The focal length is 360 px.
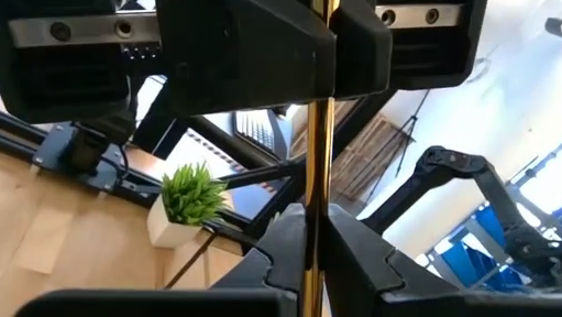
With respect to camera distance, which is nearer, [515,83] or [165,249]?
[165,249]

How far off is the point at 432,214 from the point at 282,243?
362.0cm

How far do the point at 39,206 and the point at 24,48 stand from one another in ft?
1.63

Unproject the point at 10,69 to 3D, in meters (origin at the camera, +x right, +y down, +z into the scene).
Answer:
(-0.090, -0.030, 0.117)

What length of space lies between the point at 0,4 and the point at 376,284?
134mm

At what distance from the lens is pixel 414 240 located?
11.385ft

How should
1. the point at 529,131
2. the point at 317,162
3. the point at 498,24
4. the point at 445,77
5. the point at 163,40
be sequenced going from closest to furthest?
the point at 317,162 < the point at 163,40 < the point at 445,77 < the point at 498,24 < the point at 529,131

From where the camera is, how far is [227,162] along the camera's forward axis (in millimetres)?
1019

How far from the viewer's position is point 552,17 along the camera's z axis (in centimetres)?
288.9

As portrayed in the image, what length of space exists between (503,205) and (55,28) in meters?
0.71

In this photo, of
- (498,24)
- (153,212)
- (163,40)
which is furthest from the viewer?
(498,24)

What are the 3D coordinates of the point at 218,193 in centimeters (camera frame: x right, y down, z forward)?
(-10.5, 5.8, 59.5)

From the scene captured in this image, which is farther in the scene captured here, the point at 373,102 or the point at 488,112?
the point at 488,112

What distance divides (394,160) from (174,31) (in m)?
4.19

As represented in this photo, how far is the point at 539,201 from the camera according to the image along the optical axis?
11.505 feet

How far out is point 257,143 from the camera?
41.19 inches

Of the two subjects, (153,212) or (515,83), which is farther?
(515,83)

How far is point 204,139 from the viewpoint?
3.333ft

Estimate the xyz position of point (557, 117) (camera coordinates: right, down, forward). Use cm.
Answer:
(245.1, -36.7, 314.5)

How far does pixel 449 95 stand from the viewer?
3380 mm

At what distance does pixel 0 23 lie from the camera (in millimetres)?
111

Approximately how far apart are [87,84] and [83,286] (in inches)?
17.16

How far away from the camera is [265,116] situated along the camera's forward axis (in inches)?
51.89
